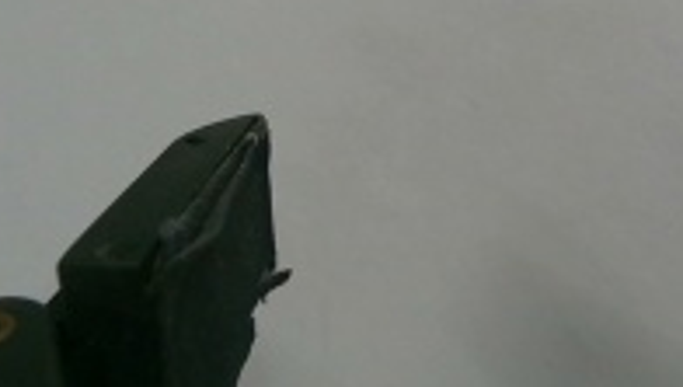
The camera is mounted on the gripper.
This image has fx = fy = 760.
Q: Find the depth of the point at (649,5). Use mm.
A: 171
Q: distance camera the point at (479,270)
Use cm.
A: 14.8
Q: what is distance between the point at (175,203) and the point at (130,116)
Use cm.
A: 10.3
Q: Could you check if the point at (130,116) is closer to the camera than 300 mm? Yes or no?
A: Yes
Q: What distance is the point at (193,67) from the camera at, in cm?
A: 18.0
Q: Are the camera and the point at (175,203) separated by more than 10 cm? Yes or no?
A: No
